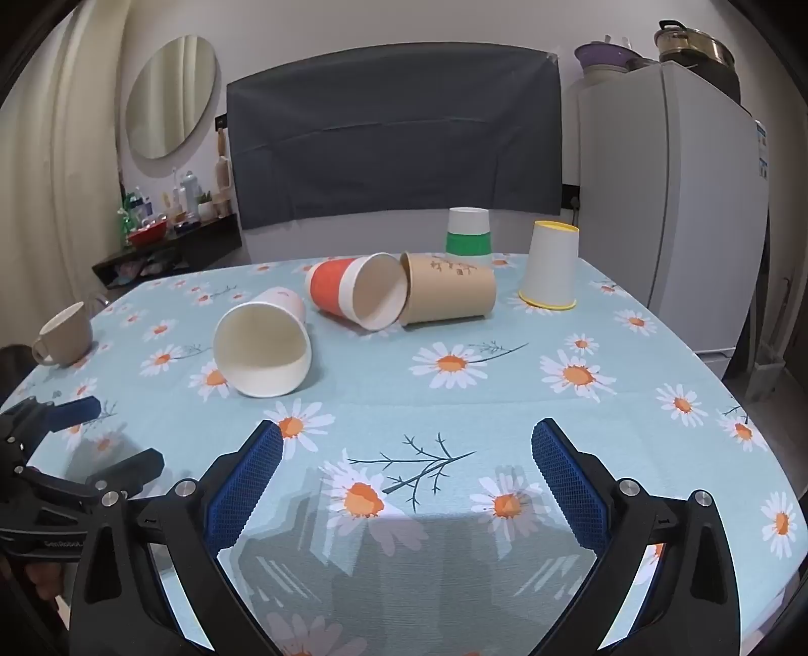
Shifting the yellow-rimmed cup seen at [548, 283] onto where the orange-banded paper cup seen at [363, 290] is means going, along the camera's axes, 20 centimeters left, 2 centimeters down and 4 centimeters back.
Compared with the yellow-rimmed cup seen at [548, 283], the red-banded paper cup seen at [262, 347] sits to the left in the photo.
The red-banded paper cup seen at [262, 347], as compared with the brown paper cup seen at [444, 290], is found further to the left in the image.
